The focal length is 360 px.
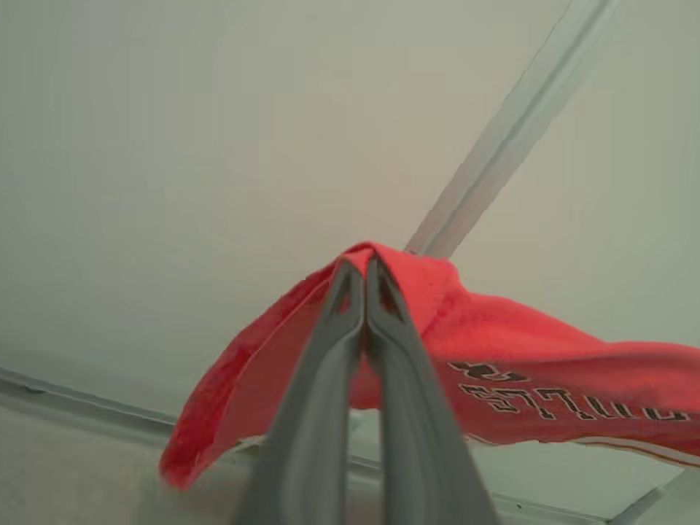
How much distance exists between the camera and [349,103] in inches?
13.07

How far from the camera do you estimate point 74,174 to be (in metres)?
0.319

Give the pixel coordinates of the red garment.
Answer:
(615,375)

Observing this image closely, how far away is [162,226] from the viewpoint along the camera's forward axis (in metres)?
0.362

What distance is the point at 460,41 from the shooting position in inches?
12.40

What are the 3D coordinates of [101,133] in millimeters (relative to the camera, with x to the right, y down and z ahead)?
(-218, -114, 308)

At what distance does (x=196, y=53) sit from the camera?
289 mm

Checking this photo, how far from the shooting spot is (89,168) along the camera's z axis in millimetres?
320

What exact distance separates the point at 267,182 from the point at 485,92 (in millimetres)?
236

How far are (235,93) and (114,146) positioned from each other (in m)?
0.120

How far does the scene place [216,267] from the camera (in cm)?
39.8

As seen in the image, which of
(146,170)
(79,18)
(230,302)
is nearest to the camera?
(79,18)

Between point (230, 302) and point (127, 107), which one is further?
point (230, 302)

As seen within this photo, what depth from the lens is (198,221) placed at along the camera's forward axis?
36.8 centimetres

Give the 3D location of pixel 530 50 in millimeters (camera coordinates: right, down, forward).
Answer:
(174, -204, 334)

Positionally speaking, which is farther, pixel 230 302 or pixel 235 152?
pixel 230 302

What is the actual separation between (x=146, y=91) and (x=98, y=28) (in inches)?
2.14

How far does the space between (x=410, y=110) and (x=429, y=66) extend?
0.042 m
